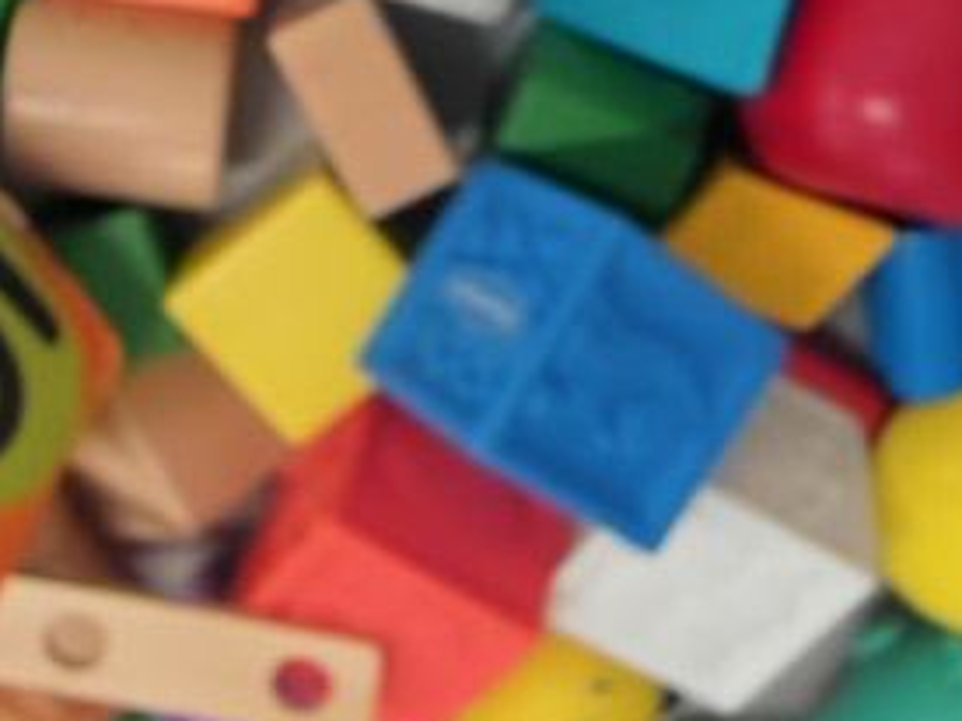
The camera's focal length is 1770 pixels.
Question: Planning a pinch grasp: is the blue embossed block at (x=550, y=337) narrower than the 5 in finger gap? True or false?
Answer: True.

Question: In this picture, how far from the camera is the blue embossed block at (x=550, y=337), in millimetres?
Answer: Estimated at 337 mm.

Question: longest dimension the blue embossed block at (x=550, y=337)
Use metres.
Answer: I'd put the blue embossed block at (x=550, y=337) at 0.075 m.

